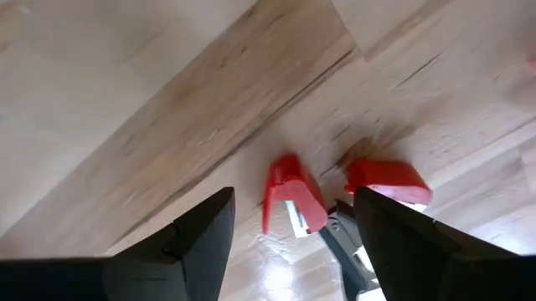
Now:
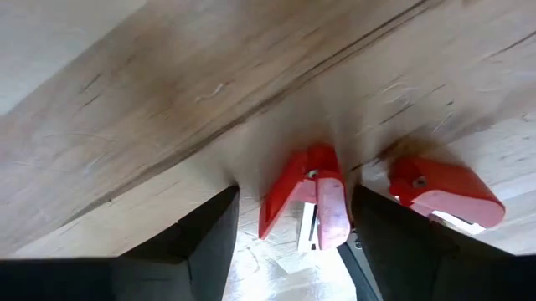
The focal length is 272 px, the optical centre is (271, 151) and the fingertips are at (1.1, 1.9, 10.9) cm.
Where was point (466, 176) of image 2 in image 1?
[404, 169]
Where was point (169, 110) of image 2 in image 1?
[182, 152]
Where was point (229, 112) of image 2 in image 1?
[223, 148]
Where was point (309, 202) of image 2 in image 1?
[288, 200]
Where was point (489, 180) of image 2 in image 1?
[427, 169]
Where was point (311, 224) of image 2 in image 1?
[297, 215]
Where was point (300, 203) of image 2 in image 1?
[286, 205]
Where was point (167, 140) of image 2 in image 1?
[184, 172]
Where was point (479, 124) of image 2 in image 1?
[405, 132]
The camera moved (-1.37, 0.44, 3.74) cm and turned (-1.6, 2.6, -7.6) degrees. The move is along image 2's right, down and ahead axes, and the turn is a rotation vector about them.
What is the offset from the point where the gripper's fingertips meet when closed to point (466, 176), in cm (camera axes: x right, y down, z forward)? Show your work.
Match in image 1: (404, 169)
Lens distortion: small
With the camera's turn undone = (404, 169) rotated by (1.6, -2.6, 7.6) degrees = (386, 177)
Parallax in x = 386 - 466 = -80 px
Pixels from centre = 386 - 271 = 115 px
Depth = (focal length · move right - pixels from centre · move ahead) / parallax = (272 · (-1.37) - 115 · 3.74) / (-80) = (-372.64 - 430.1) / (-80) = -802.74 / (-80) = 10.0 cm
Right of the camera = (x - centre x) · depth / focal length = (466 - 271) · 10.0 / 272 = 7.2 cm
Down from the camera = (y - centre y) · depth / focal length = (176 - 151) · 10.0 / 272 = 0.9 cm
From the fingertips = (right, down, depth) - fingertips = (7.2, 0.9, 10.0) - (1.1, 1.9, 10.9) = (6.1, -1.0, -0.9) cm
Between the fingers? no
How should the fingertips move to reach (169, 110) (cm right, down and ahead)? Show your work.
Match in image 1: (182, 152)
Lens distortion: small
With the camera's turn undone = (182, 152) rotated by (1.6, -2.6, 7.6) degrees = (169, 132)
Parallax in y = 132 - 110 = 22 px
Pixels from centre = 132 - 151 = -19 px
Depth = (focal length · move down - pixels from centre · move ahead) / parallax = (272 · 0.44 - (-19) · 3.74) / 22 = (119.68 - (-71.06)) / 22 = 190.74 / 22 = 8.7 cm
Right of the camera = (x - centre x) · depth / focal length = (169 - 271) · 8.7 / 272 = -3.3 cm
Down from the camera = (y - centre y) · depth / focal length = (110 - 151) · 8.7 / 272 = -1.3 cm
From the fingertips = (right, down, depth) - fingertips = (-3.3, -1.3, 8.7) - (1.1, 1.9, 10.9) = (-4.4, -3.2, -2.2) cm
Between the fingers? no
